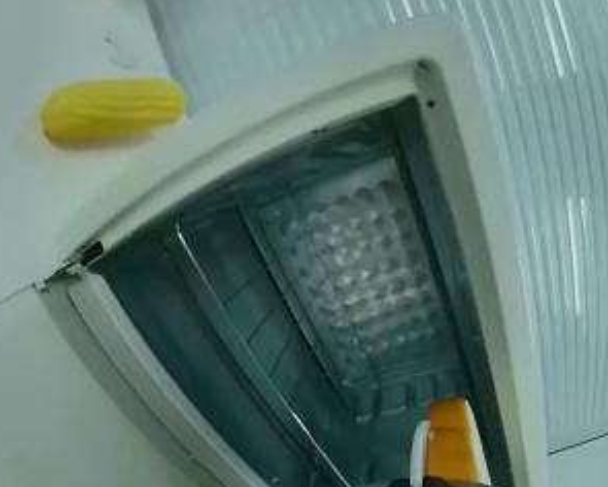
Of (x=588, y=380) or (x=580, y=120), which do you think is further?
(x=588, y=380)

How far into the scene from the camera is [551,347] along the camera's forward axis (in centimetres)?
39.4

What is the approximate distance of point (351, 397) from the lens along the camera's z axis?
418 millimetres

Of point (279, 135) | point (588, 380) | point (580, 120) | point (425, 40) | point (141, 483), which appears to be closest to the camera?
point (425, 40)

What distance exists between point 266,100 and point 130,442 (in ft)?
0.761

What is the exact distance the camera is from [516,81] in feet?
1.065

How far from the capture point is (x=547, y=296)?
0.378 metres

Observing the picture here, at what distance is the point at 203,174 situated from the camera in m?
0.155

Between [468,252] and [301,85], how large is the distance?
10.0cm

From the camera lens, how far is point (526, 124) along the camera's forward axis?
33.4cm

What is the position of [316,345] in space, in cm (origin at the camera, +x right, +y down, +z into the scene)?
(1.3, 14.1, 42.7)

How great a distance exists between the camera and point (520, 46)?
31.2 cm

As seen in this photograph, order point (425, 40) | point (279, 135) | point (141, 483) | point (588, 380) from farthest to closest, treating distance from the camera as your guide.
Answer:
point (588, 380) > point (141, 483) > point (279, 135) > point (425, 40)

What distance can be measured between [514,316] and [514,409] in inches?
2.76

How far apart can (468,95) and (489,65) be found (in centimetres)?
31.8

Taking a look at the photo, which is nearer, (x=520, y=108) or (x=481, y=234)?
(x=481, y=234)

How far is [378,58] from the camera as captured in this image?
0.386 ft

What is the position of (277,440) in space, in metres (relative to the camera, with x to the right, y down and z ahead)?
(-0.038, 0.194, 0.282)

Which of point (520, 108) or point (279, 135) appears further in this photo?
point (520, 108)

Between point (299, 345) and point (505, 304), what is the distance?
1.050 ft

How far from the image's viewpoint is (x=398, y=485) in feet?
0.258

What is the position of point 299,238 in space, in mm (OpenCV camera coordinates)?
(-5, -7, 405)

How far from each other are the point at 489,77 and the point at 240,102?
34.5cm
